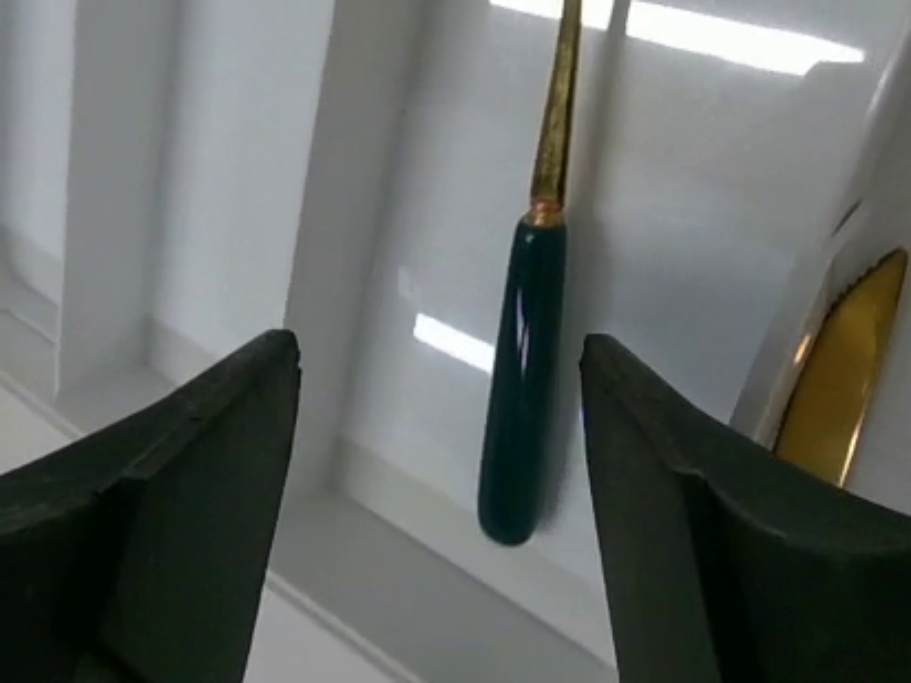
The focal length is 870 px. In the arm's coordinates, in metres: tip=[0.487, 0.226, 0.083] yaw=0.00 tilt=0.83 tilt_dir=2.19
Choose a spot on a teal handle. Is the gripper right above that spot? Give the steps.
Teal handle: at (531, 308)
Going straight down, the gripper lands at: (550, 295)
Gap right in the image ≈ -0.004 m
Gap up in the image ≈ -0.003 m
Image right, in the arm's axes = (cos(yaw), sin(yaw)) = (cos(0.00), sin(0.00)) = (1.000, 0.000)
Image up, in the arm's axes = (-sin(yaw), cos(yaw)) = (0.000, 1.000)
Move = gap right × image right + gap up × image up = -0.004 × (1.000, 0.000) + (-0.003) × (0.000, 1.000) = (-0.004, -0.003) m
Target = tip + move = (0.487, 0.226) + (-0.004, -0.003) = (0.483, 0.223) m
Length of the move = √((-0.004)² + (-0.003)²) = 0.005 m
Lined up (within 0.02 m)? 0.005 < 0.02, so yes
